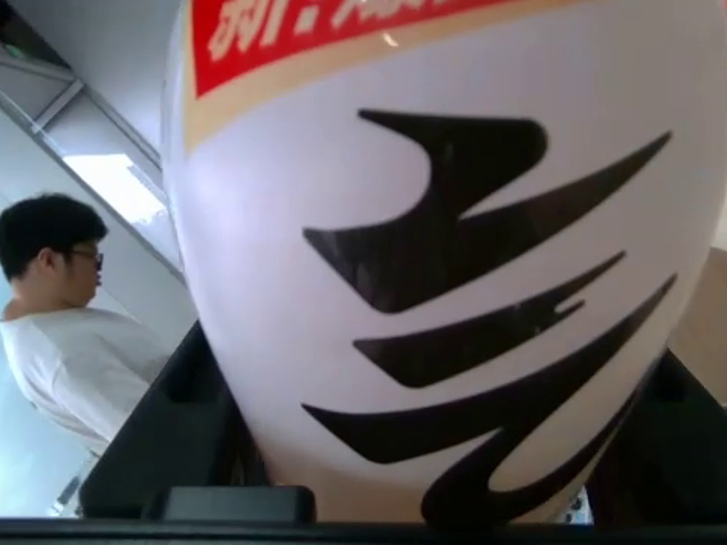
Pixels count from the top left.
Compute the depth of the spot at pixel (652, 328) in camera coordinates. Measure in inches. Answer: 2.5 inches
Compute the depth of the spot at pixel (637, 344) in camera coordinates. Measure in inches. Answer: 2.4 inches
Compute the depth of the spot at pixel (524, 428) in camera coordinates. Measure in inches. Answer: 2.5 inches
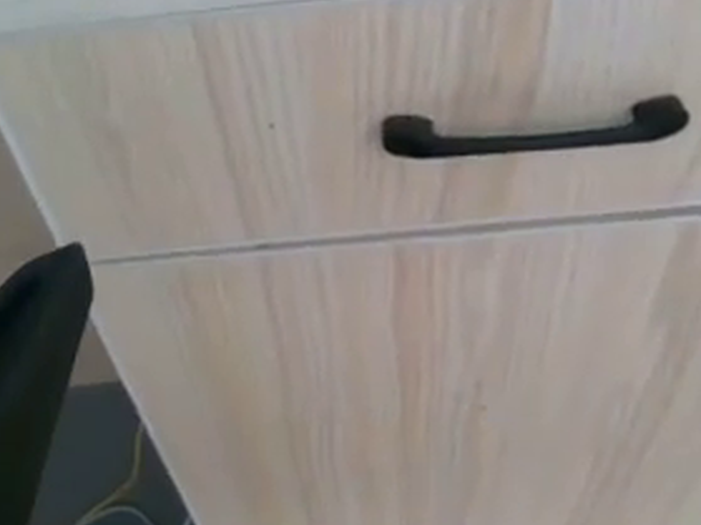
Compute the depth of the spot at pixel (209, 182) in camera coordinates. Measure in inches. Answer: 15.4 inches
Compute the depth of the spot at pixel (134, 126) in camera coordinates. Measure in inches. Answer: 14.2 inches
Compute the depth of the spot at pixel (418, 154) in camera coordinates. Measure in inches. Answer: 14.4 inches
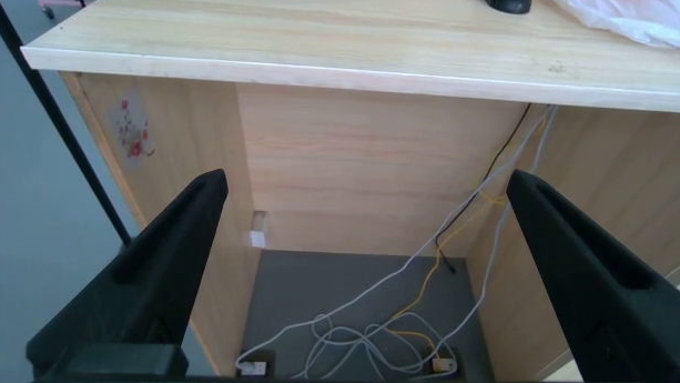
Compute the depth of the spot at pixel (123, 308) in camera coordinates. Measure in inches. Answer: 2.9 inches
Compute the depth of the spot at pixel (509, 245) in camera coordinates. Measure in inches. Answer: 39.5 inches
Compute the depth of the spot at pixel (127, 274) in camera coordinates. Measure in inches. Answer: 3.3 inches
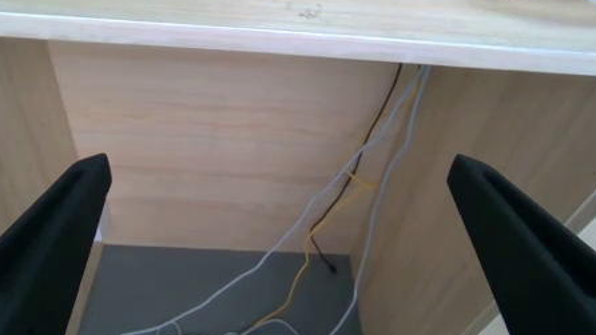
Compute the depth of the spot at pixel (12, 6) in camera coordinates. Measure in inches. Answer: 11.2 inches
Compute the depth of the spot at pixel (270, 130) in camera coordinates. Measure in inches. Answer: 39.1 inches
Compute the depth of the spot at pixel (275, 128) in camera coordinates. Measure in inches. Answer: 39.0 inches
